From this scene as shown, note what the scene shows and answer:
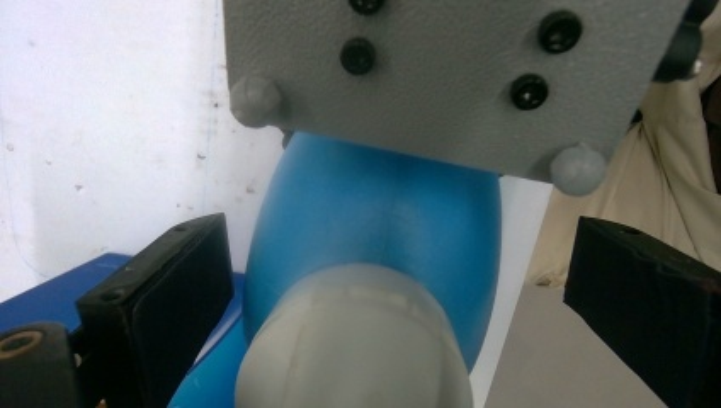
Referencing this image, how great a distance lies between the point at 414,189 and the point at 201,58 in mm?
271

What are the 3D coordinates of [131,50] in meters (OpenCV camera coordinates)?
(-0.188, -0.127, 0.301)

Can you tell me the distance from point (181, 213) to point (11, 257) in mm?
176

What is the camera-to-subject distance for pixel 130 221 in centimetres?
33.7

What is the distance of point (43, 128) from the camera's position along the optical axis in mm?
318

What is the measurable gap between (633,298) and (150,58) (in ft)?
1.154

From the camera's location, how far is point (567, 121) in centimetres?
6.0

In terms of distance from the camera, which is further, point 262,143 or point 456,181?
point 262,143

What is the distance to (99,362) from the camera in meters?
0.062

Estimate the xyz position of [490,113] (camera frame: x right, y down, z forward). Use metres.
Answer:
(0.022, -0.016, 0.064)

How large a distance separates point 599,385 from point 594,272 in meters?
1.010

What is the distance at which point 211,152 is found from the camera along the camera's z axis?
0.319m

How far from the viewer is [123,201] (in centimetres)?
33.3

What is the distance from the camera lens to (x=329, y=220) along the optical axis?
105 millimetres

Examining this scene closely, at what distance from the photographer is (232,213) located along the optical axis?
0.333m

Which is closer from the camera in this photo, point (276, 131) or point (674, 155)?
point (276, 131)

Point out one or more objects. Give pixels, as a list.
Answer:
- grey cap [352,340]
